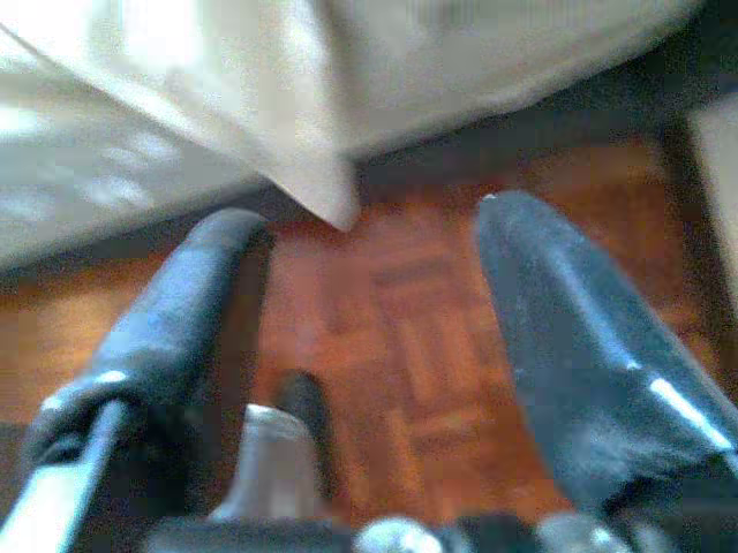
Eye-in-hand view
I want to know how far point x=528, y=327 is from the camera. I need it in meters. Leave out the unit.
0.075

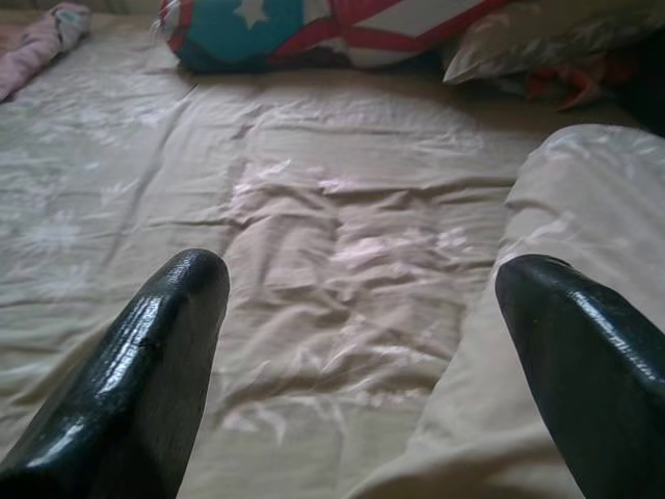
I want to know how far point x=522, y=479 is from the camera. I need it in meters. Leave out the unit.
0.255

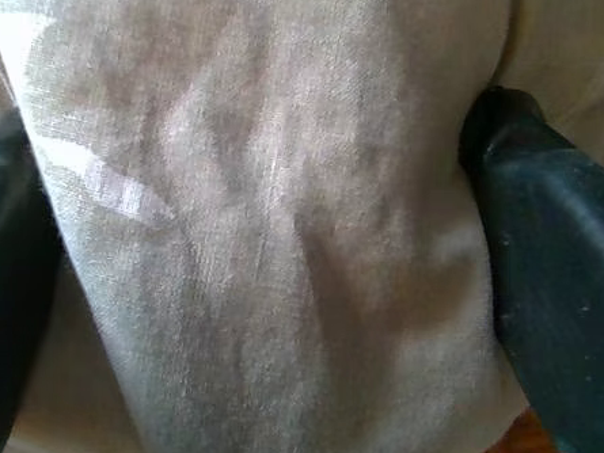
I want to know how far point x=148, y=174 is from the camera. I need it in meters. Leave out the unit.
0.066

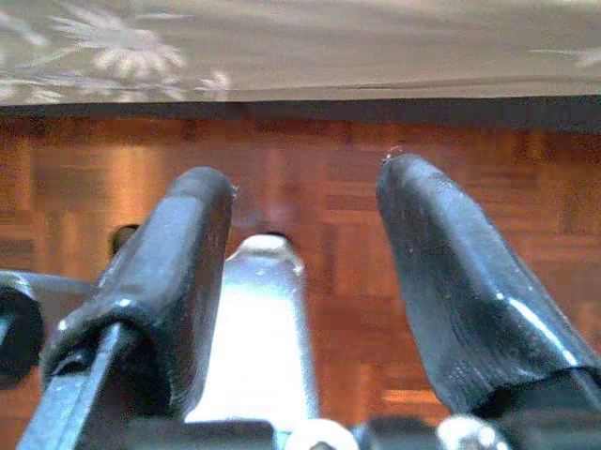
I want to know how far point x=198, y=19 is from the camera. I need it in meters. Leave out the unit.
0.307

